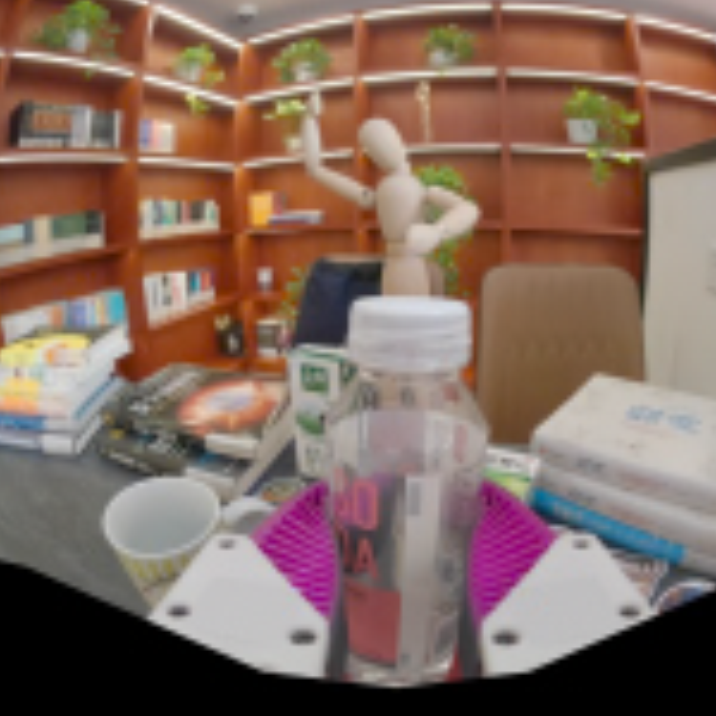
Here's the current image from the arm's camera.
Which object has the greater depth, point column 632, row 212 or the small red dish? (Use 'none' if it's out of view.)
none
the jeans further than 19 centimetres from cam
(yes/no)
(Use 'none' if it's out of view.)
none
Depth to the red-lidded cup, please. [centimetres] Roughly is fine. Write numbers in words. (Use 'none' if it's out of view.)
none
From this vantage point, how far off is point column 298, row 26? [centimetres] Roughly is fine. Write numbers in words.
One hundred ninety-three centimetres.
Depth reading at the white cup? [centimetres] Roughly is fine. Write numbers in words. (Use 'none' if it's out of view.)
Twenty-five centimetres.
